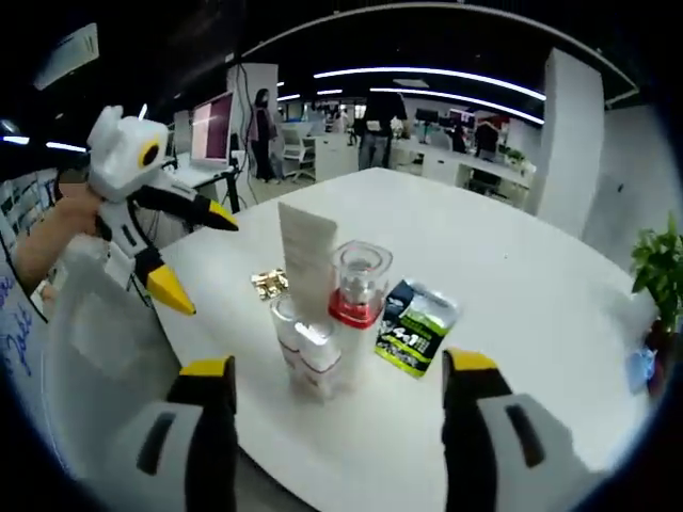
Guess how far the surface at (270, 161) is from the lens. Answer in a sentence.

The camera is separated from the surface at (270, 161) by 320.6cm.

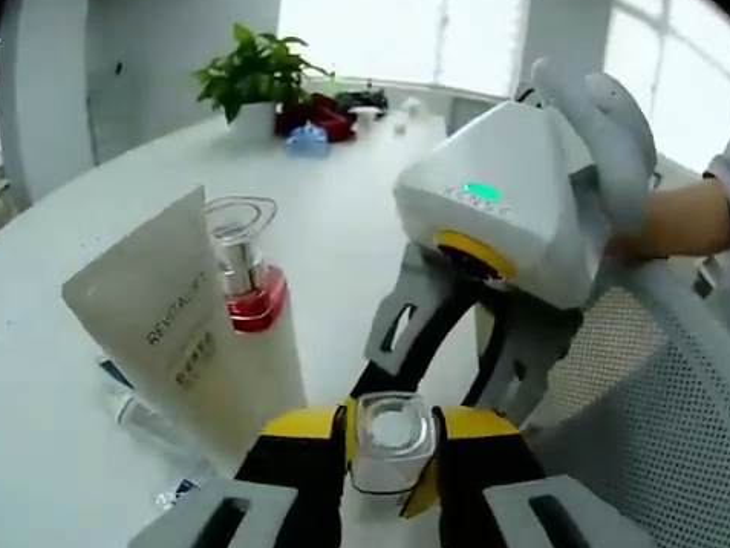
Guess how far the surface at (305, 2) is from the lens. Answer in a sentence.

The camera is separated from the surface at (305, 2) by 164.7cm.

